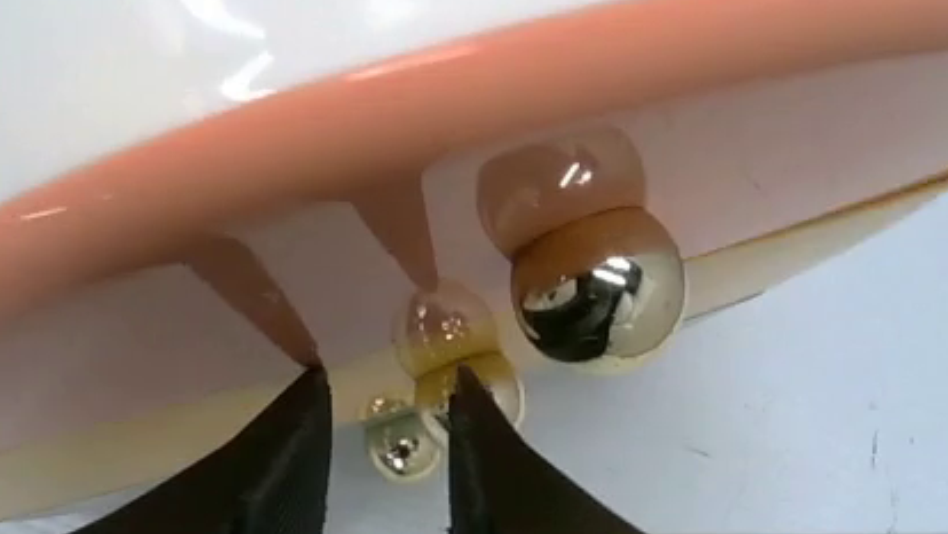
Right now, the large cream cylinder box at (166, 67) is 73 mm from the gripper tips.
